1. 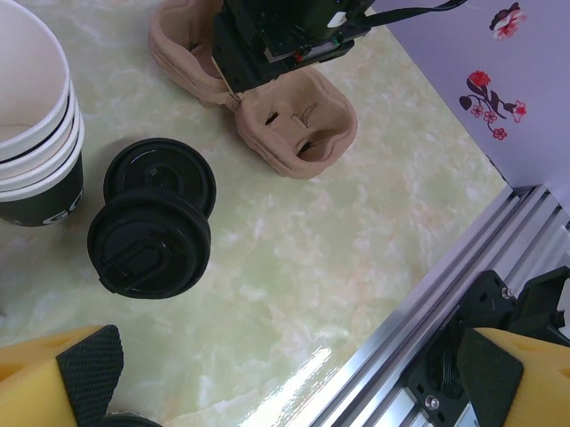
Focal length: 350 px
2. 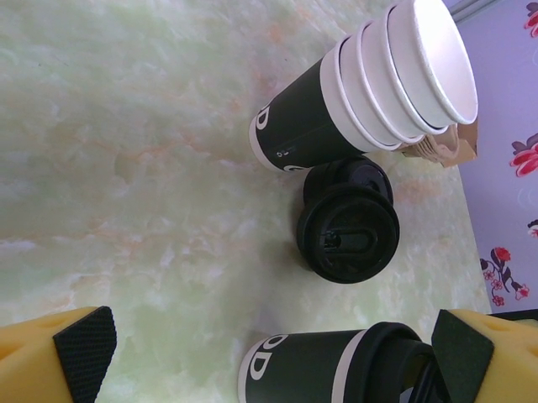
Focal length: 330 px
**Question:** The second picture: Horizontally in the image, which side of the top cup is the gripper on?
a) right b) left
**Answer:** b

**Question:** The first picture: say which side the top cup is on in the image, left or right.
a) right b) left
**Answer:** b

